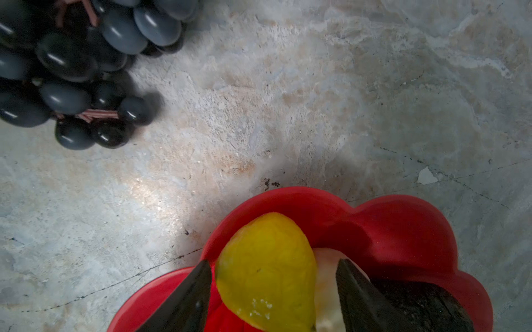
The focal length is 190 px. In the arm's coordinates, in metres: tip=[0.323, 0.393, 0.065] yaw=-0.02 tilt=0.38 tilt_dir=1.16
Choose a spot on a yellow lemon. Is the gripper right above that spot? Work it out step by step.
Yellow lemon: pixel (265, 274)
Spot straight below the gripper: (272, 270)
Error right in the picture ~ -0.006 m
Error up in the picture ~ 0.010 m, after correcting for the viewing angle (in raw pixels, the point is below the landing spot)
Picture right, in the arm's axes = (cos(yaw), sin(yaw)) = (cos(-0.02), sin(-0.02)) = (1.000, -0.020)
Picture up, in the arm's axes = (-sin(yaw), cos(yaw)) = (0.020, 1.000)
Move = error right * picture right + error up * picture up = -0.006 * (1.000, -0.020) + 0.010 * (0.020, 1.000) = (-0.006, 0.010) m
Target = tip + move = (0.323, 0.393) + (-0.006, 0.010) = (0.317, 0.403) m
Length of the move = sqrt((-0.006)**2 + 0.010**2) = 0.012 m
Lined up (within 0.02 m)? 0.012 < 0.02, so yes
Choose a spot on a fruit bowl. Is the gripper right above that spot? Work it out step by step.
Fruit bowl: pixel (394, 234)
Spot straight below the gripper: (272, 270)
Error right in the picture ~ 0.088 m
Error up in the picture ~ 0.003 m
Picture right, in the arm's axes = (cos(yaw), sin(yaw)) = (cos(-0.02), sin(-0.02)) = (1.000, -0.020)
Picture up, in the arm's axes = (-sin(yaw), cos(yaw)) = (0.020, 1.000)
Move = error right * picture right + error up * picture up = 0.088 * (1.000, -0.020) + 0.003 * (0.020, 1.000) = (0.088, 0.001) m
Target = tip + move = (0.323, 0.393) + (0.088, 0.001) = (0.411, 0.394) m
Length of the move = sqrt(0.088**2 + 0.001**2) = 0.088 m
Lined up (within 0.02 m)? 0.088 >= 0.02, so no
